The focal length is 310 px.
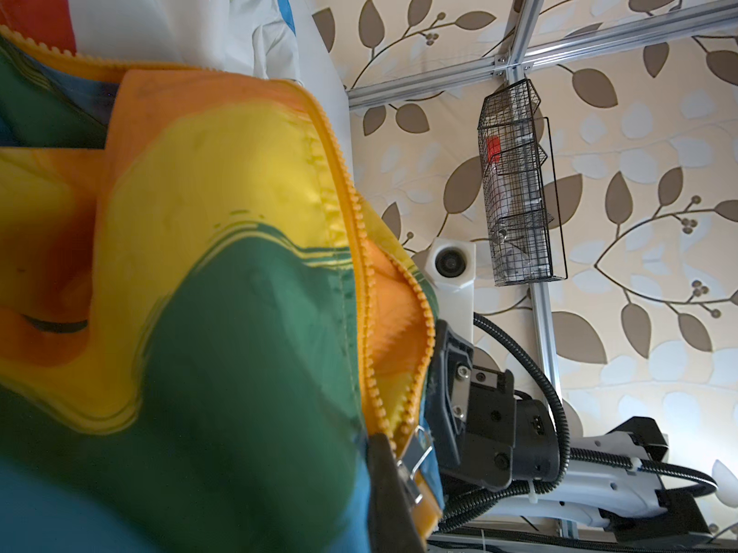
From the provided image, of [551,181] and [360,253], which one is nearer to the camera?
[360,253]

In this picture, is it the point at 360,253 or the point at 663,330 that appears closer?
the point at 360,253

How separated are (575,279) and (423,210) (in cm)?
38.0

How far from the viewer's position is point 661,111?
69.2 cm

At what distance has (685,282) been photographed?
660 mm

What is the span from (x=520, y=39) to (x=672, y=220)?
49.2 centimetres

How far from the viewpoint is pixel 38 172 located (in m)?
0.112

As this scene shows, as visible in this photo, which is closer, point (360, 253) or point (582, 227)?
point (360, 253)

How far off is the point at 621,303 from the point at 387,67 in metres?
0.740

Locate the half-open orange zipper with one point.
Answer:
(367, 296)

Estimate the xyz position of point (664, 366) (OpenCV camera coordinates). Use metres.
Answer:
(0.627, 0.177, 0.657)

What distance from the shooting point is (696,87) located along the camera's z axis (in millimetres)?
682

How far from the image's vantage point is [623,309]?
2.230 feet

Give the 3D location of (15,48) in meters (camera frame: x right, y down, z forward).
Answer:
(-0.136, -0.082, 0.117)

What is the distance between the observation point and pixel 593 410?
67.8 centimetres

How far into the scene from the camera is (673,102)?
2.260 feet

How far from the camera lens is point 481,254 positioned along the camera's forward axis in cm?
75.2

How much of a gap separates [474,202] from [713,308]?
0.527 m
